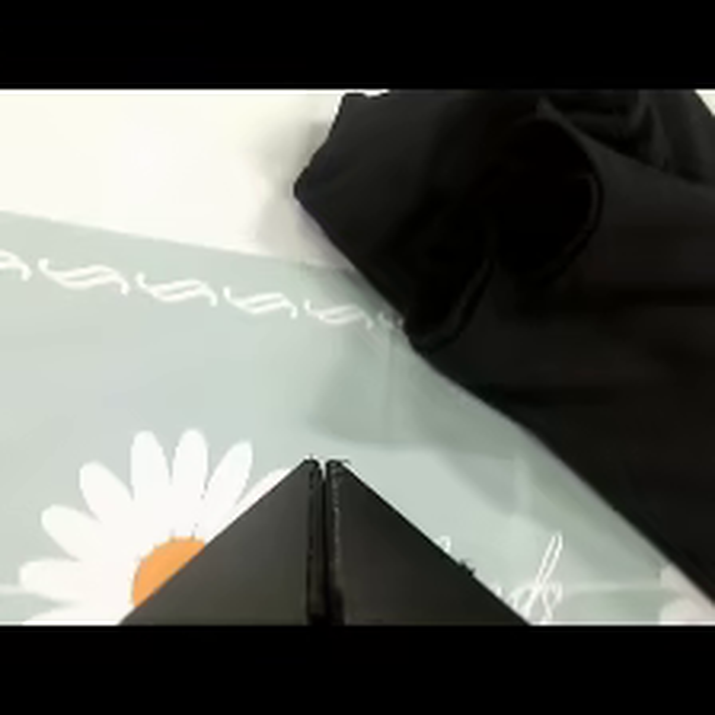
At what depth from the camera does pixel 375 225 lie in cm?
31.8

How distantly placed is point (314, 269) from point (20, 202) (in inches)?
4.55

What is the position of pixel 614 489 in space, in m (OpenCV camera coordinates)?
(0.134, 0.057, 0.365)

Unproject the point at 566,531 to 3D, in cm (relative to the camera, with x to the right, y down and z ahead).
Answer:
(11.4, 7.9, 37.3)

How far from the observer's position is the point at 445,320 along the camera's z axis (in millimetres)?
324

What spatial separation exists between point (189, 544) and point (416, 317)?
0.436 feet

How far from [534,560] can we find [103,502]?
7.96 inches

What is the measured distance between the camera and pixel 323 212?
31.8 cm

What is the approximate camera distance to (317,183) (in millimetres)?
316

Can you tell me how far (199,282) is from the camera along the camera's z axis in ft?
0.990

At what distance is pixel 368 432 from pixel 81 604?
0.434 feet

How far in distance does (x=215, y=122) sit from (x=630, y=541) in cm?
28.4

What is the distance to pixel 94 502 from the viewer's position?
0.285 metres

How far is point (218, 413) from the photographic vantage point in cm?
30.4

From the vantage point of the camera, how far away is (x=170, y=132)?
29.7 centimetres

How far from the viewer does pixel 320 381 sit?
12.68 inches

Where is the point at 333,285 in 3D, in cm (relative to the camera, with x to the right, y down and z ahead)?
(0.0, -3.6, 32.5)

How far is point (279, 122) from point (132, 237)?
7.8cm
